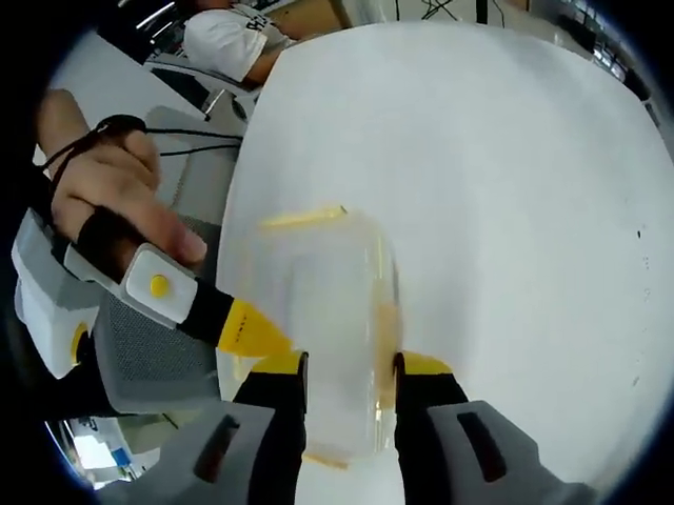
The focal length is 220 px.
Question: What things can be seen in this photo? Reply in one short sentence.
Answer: A clear plastic container on a white table, gripper jaws with yellow tips, a hand, and a person in a white shirt are in view.

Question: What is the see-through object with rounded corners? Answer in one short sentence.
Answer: It is a clear plastic container.

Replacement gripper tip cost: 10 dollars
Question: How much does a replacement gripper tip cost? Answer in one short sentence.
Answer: A replacement gripper tip costs 10 dollars.

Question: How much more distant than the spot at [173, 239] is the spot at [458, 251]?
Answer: 10.4 cm farther.

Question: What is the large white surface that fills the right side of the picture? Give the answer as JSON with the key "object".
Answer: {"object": "table"}

